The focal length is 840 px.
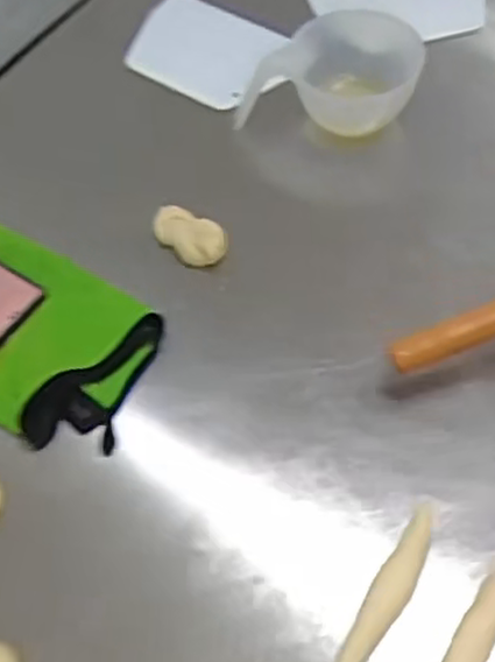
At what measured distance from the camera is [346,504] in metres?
0.612

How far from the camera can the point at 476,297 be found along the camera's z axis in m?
0.718

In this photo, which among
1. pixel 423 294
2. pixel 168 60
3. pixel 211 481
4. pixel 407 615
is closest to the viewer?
pixel 407 615

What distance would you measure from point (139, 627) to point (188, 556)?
59 mm

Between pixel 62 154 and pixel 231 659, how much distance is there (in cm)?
48.4

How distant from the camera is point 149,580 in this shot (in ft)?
1.991

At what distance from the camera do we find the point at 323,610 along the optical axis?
0.583m

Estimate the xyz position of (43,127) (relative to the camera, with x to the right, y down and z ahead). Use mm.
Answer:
(-191, -191, 782)

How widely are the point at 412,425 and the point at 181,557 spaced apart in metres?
0.200

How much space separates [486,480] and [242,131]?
389mm

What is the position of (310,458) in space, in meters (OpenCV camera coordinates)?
(0.047, 0.096, 0.631)

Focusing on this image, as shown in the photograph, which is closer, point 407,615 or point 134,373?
point 407,615

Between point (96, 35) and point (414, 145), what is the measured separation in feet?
1.059

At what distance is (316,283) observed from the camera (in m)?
0.723

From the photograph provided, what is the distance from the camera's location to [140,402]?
0.654m

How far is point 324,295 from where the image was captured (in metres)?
0.722

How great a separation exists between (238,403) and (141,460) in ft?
0.283

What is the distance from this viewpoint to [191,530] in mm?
613

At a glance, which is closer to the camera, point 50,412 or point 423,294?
point 50,412

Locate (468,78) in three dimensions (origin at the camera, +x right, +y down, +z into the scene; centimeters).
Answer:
(20.6, -23.5, 79.0)

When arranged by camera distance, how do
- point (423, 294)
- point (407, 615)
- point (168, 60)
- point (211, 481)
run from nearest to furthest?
point (407, 615) < point (211, 481) < point (423, 294) < point (168, 60)

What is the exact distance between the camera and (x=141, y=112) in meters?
0.810

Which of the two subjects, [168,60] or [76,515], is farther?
[168,60]
